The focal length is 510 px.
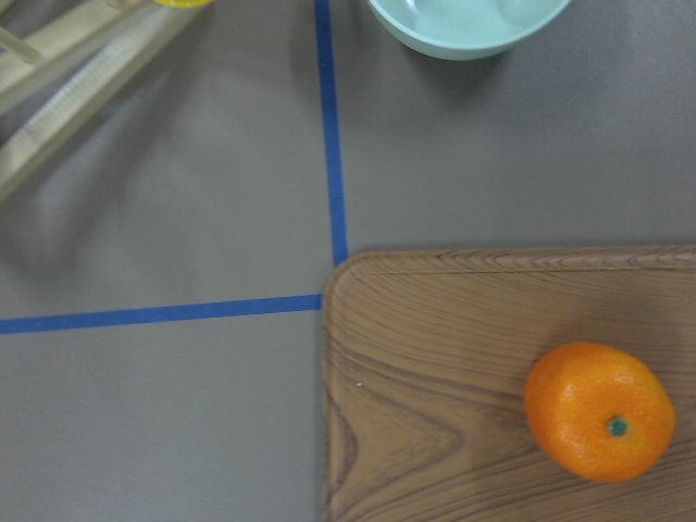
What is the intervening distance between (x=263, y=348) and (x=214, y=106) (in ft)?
0.541

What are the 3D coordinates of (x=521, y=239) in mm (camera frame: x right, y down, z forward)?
(111, -15, 324)

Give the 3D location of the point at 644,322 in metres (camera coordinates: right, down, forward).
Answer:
(0.178, 0.035, 0.304)

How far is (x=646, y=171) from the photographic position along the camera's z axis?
1.058 ft

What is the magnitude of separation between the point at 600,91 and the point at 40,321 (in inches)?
15.66

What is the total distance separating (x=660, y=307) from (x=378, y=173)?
190mm

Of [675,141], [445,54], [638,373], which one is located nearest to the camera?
[638,373]

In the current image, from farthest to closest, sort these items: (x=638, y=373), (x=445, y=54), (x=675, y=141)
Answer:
(x=675, y=141), (x=445, y=54), (x=638, y=373)

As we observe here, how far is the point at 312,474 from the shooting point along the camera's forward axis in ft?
1.057

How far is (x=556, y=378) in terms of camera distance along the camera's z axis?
0.270 meters

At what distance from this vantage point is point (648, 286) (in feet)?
1.001

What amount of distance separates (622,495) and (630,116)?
235mm

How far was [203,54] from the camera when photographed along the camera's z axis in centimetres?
34.1

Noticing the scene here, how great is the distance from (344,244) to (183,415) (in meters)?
0.153

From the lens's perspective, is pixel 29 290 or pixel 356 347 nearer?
pixel 356 347

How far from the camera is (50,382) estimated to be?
0.334 m

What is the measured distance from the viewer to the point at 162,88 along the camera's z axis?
341 millimetres

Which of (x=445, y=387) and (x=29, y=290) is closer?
(x=445, y=387)

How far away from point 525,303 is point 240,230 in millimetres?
187

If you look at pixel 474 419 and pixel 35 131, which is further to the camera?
pixel 35 131

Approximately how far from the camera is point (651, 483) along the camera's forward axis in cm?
29.8

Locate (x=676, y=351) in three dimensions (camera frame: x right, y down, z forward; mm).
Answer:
(197, 53, 303)

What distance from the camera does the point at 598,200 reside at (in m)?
0.323
